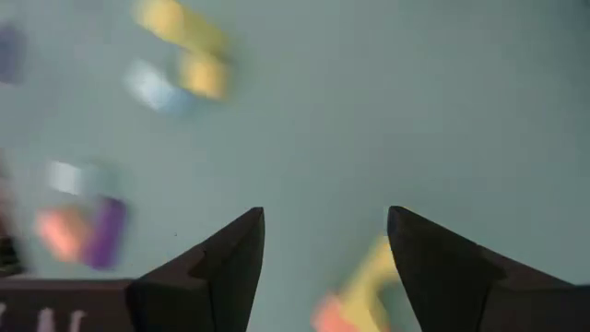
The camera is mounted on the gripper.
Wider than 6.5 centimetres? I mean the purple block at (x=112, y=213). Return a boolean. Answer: False
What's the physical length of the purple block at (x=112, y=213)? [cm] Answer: ~7.8 centimetres.
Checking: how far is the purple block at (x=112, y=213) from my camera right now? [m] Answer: ~0.304 metres.
